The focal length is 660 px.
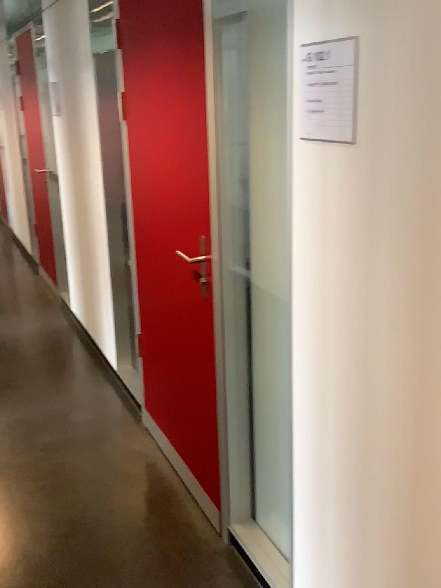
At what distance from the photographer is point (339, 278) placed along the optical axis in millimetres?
1523

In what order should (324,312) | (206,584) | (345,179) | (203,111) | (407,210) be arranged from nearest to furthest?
(407,210) → (345,179) → (324,312) → (203,111) → (206,584)

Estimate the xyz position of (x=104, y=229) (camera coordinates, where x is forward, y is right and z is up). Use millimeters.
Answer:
(3722, -657, 366)

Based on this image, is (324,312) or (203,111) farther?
(203,111)

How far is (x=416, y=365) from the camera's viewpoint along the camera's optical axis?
4.28 feet

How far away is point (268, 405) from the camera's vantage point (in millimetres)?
2213

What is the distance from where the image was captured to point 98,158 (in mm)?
3682

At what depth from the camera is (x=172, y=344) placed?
108 inches

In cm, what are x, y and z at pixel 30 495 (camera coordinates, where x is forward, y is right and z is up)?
(277, -79, -83)

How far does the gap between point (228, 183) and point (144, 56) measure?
875mm

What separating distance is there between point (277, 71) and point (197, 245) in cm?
68

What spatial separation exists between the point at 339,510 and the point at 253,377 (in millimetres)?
653

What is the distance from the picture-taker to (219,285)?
2158 mm

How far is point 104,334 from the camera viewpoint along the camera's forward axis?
4.00 m

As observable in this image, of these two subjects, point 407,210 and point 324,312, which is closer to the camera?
point 407,210

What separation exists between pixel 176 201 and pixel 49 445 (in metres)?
1.41

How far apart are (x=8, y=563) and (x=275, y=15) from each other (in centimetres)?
204

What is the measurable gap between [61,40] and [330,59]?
9.06 ft

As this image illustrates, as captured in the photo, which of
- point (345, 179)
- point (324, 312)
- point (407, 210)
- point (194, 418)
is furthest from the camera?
point (194, 418)

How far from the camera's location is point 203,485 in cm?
268

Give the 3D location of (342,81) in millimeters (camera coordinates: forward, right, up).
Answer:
(1381, 260, 451)

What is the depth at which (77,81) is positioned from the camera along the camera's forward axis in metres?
3.67
